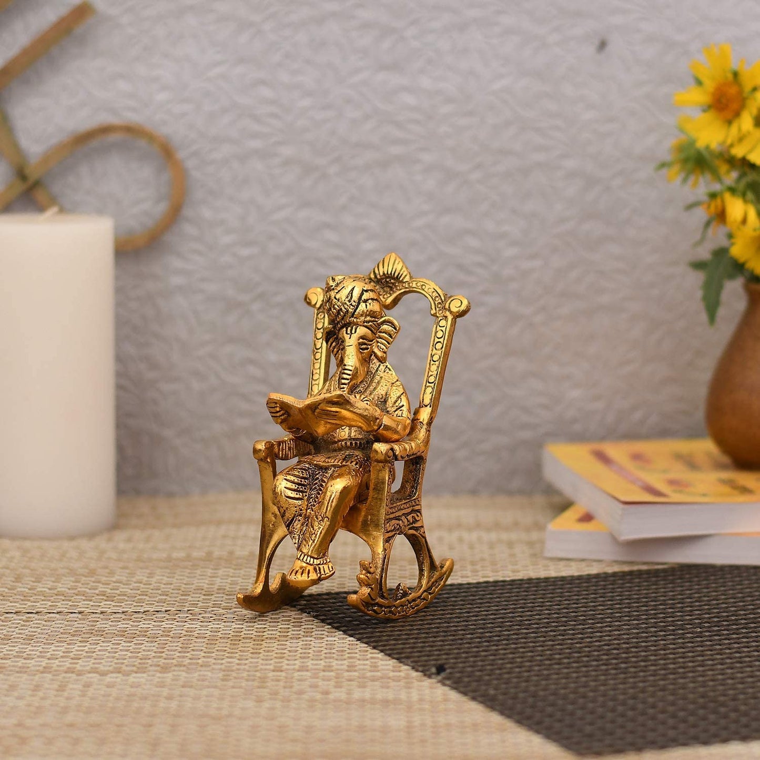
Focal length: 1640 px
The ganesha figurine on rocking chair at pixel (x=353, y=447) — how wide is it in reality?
about 7.0 cm
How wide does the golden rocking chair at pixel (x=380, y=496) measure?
about 7.1 cm
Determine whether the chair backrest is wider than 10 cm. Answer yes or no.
no
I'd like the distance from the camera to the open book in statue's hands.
about 67.6 cm
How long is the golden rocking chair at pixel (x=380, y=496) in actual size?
about 14.0 cm
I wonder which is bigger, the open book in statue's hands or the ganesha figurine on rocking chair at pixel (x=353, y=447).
the ganesha figurine on rocking chair
